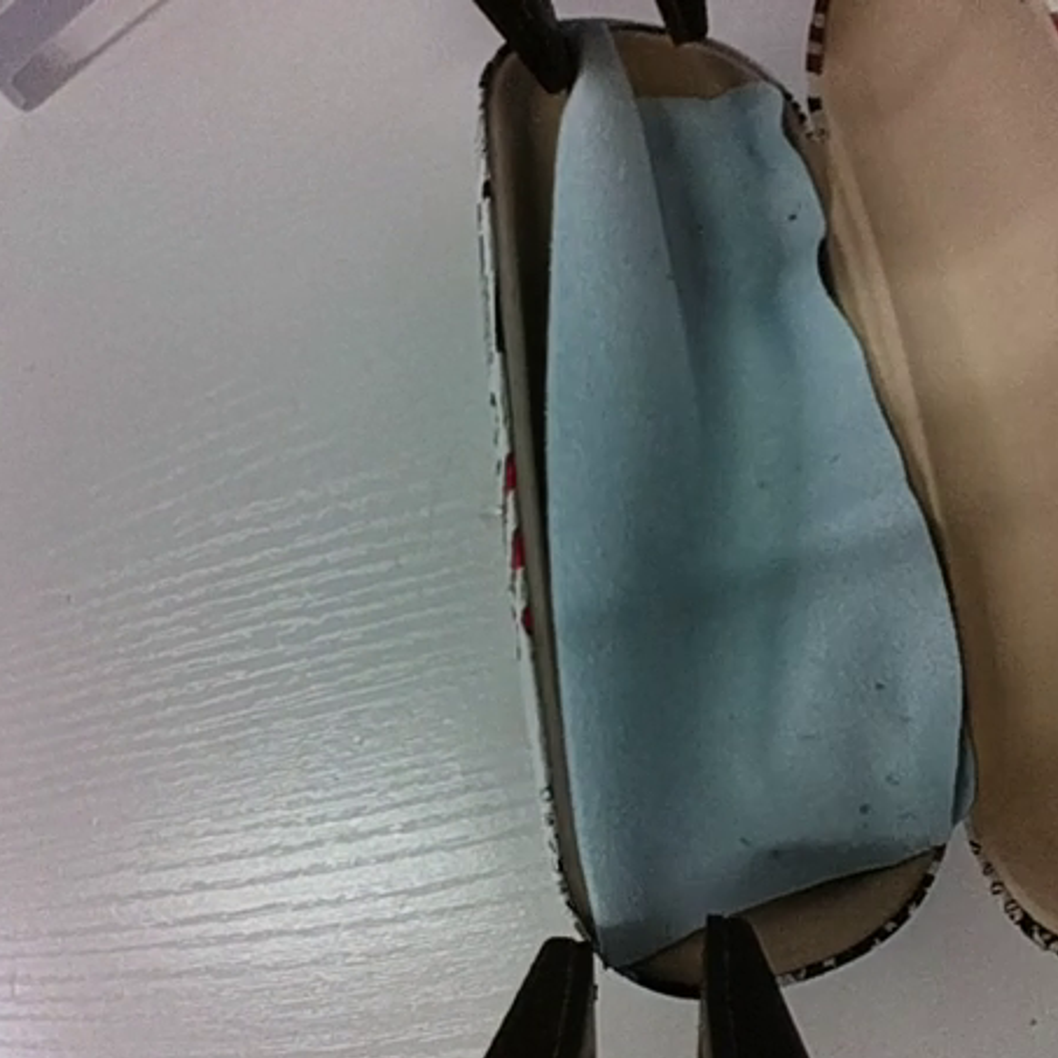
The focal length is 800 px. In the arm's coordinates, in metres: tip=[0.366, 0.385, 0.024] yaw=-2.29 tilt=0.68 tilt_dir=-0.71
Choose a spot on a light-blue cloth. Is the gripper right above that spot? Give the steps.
Light-blue cloth: pixel (757, 648)
Where the gripper would land: (625, 971)
Error right in the image ~ 0.019 m
Error up in the image ~ 0.042 m
Image right, in the arm's axes = (cos(yaw), sin(yaw)) = (cos(-2.29), sin(-2.29)) = (-0.659, -0.752)
Image up, in the arm's axes = (-sin(yaw), cos(yaw)) = (0.752, -0.659)
Move = error right * image right + error up * image up = 0.019 * (-0.659, -0.752) + 0.042 * (0.752, -0.659) = (0.019, -0.042) m
Goal = tip + move = (0.366, 0.385) + (0.019, -0.042) = (0.385, 0.343) m
Length of the move = sqrt(0.019**2 + (-0.042)**2) = 0.046 m
Lined up (within 0.02 m)? 0.046 >= 0.02, so no
